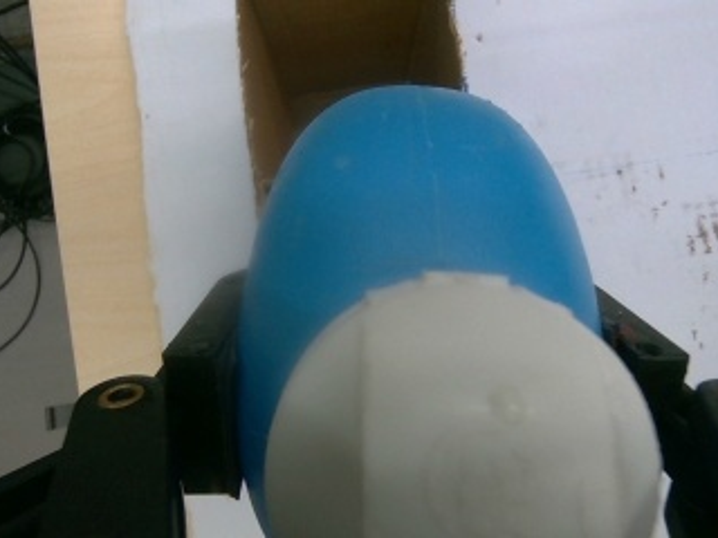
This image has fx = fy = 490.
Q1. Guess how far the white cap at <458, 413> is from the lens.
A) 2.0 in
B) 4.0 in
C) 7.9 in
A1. A) 2.0 in

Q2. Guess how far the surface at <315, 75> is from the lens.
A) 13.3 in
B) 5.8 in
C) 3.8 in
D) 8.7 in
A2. A) 13.3 in

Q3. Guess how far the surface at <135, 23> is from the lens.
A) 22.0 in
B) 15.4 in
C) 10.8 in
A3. B) 15.4 in

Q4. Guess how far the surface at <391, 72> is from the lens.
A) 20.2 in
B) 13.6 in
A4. B) 13.6 in

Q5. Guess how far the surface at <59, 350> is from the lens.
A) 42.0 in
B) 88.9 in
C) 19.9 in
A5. A) 42.0 in

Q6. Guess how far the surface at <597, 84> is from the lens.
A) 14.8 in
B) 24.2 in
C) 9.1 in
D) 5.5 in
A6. A) 14.8 in

